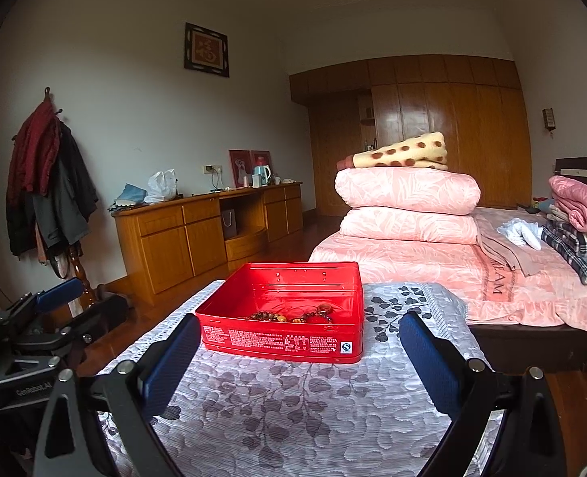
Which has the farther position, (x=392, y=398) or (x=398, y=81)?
(x=398, y=81)

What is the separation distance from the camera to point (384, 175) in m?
0.981

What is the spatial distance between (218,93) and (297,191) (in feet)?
5.173

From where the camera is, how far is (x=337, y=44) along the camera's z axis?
299.5cm

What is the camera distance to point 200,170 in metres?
2.338

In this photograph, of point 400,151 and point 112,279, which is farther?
point 112,279

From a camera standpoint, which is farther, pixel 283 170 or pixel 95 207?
pixel 283 170

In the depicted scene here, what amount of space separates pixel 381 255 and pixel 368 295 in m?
0.435

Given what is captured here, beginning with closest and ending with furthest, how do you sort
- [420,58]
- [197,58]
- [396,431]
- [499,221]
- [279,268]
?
[396,431] < [279,268] < [499,221] < [197,58] < [420,58]

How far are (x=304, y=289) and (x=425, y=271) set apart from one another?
0.482 meters

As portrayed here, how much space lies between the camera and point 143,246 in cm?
143.4

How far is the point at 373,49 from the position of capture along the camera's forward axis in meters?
2.762

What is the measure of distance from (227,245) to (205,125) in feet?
4.375

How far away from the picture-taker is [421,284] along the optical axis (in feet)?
1.639

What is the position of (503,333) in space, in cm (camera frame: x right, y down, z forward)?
(72.5, 32.6, 57.8)

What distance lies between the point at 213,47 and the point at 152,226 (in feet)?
7.508

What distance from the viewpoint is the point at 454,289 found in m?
0.698

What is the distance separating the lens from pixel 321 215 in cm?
432.1

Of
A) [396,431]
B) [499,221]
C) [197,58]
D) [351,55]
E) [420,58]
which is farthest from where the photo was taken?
[351,55]

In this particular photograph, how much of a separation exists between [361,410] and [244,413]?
0.441 ft

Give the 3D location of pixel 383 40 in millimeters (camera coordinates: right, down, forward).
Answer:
(1308, -2967, 2635)

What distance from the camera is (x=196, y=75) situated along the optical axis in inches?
82.17

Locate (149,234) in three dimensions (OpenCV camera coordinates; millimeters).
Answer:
(-970, -31, 1471)
